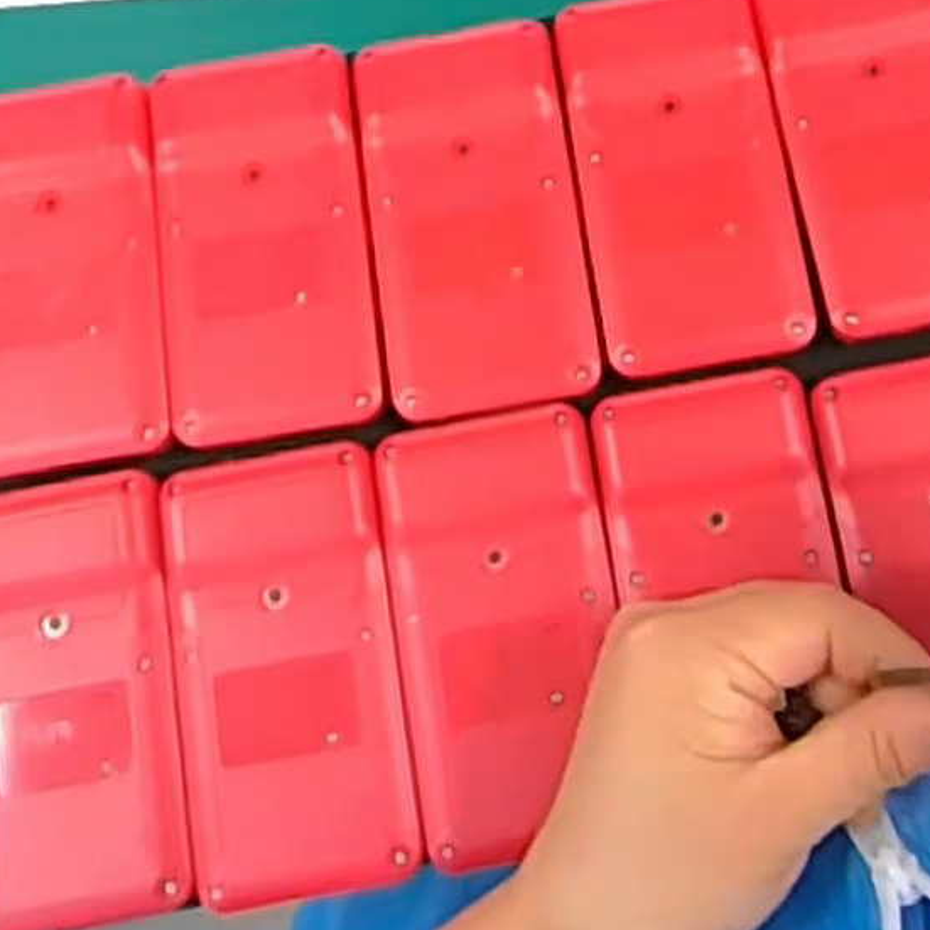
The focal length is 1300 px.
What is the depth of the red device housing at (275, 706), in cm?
36.4
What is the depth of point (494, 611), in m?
0.355
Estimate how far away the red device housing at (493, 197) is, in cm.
39.3
